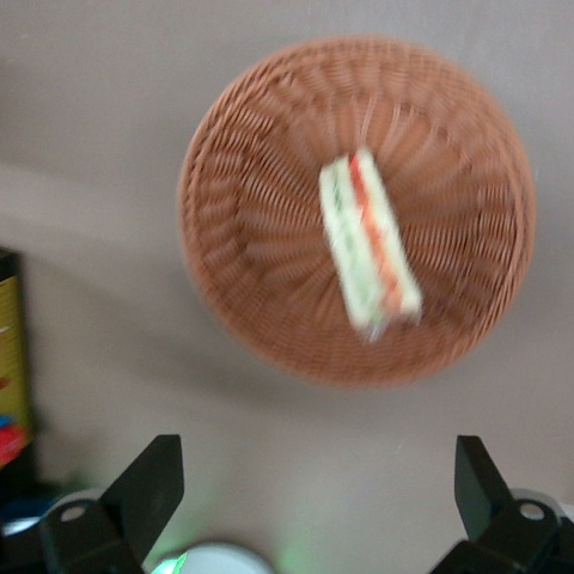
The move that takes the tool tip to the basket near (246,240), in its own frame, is 9 centimeters to the left, 5 centimeters up and 29 centimeters forward.
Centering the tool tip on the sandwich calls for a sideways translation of 2 centimeters to the right.
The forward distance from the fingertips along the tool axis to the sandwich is 19 centimeters.
